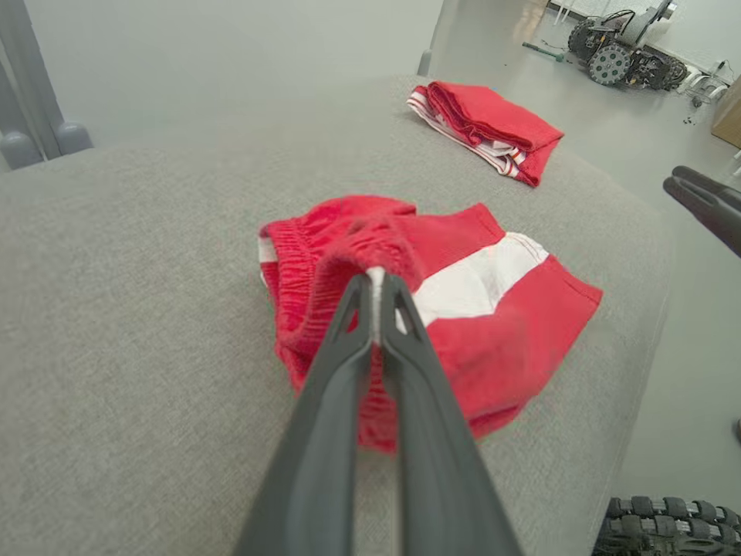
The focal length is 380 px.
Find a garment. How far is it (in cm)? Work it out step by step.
Position in the image: (490, 126)
Endpoints: (417, 87), (547, 160)
Size in the image = √((547 − 417)² + (160 − 87)²) = 149 px
Physical size ≈ 19.2 cm
Distance from the camera = focal length × physical size / size in the image = 380 × 19.2 / 149 = 49.0 cm
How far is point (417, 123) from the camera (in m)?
0.48
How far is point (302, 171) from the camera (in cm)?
35.6
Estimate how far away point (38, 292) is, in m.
0.22
